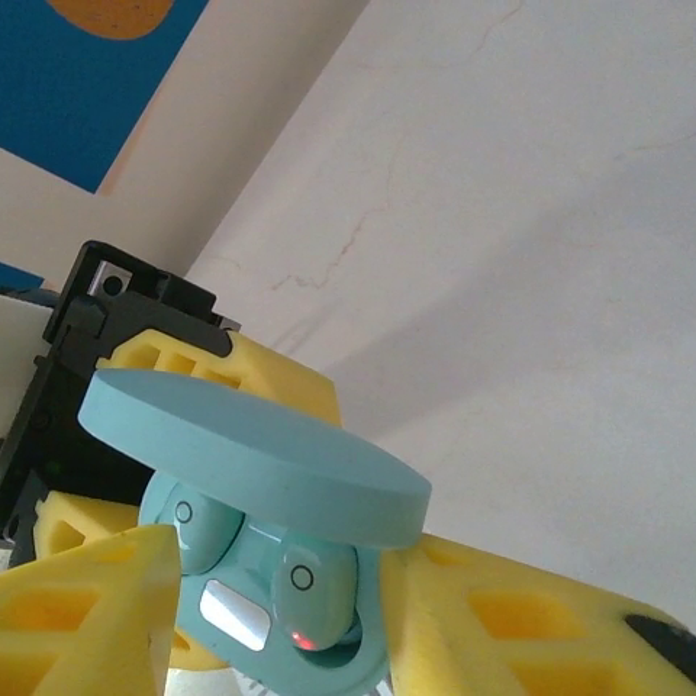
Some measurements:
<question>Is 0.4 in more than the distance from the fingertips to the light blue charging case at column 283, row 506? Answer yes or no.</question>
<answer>no</answer>
